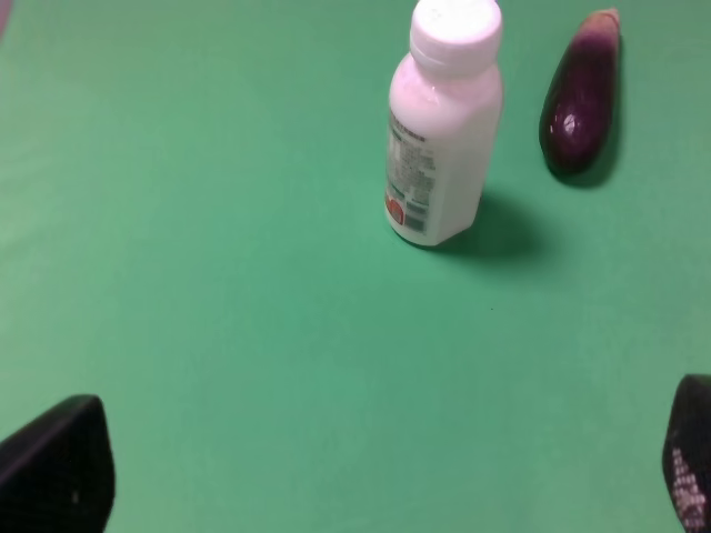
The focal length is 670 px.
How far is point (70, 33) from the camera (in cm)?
51.6
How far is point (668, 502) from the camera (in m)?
0.336
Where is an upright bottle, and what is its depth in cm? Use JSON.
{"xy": [441, 132], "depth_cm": 32.5}
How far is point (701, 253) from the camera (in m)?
0.411
